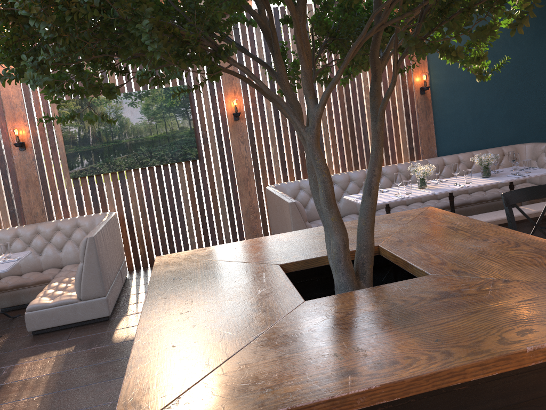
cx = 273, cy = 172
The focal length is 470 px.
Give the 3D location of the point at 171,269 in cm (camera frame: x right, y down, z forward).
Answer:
(-53, 50, 246)

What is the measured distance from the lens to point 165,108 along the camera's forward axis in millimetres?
6188

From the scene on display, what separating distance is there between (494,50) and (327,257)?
6087mm

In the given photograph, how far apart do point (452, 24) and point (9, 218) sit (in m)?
6.01

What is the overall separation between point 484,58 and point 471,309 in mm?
1445

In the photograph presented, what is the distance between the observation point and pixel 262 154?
6532mm

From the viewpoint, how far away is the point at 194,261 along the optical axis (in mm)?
2554

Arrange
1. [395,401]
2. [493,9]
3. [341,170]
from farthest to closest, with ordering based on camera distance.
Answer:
[341,170] > [493,9] > [395,401]

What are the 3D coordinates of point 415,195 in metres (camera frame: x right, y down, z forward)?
(1.57, 0.25, 5.22)

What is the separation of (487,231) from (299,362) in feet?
4.71

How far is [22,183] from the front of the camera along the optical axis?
19.7ft

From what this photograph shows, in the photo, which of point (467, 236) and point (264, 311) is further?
point (467, 236)

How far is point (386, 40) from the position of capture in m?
2.45

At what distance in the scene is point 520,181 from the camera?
22.6 feet

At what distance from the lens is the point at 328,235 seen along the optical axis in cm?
210

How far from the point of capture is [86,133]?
603 centimetres

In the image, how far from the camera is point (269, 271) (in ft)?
7.22

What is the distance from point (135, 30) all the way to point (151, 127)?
15.3 feet

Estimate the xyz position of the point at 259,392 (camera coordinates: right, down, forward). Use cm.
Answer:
(-3, 56, 121)

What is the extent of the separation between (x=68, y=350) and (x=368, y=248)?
10.5 feet

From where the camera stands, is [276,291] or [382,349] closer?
[382,349]

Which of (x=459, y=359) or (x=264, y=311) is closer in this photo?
(x=459, y=359)

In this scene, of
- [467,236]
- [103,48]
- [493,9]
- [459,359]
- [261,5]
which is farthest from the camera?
[467,236]
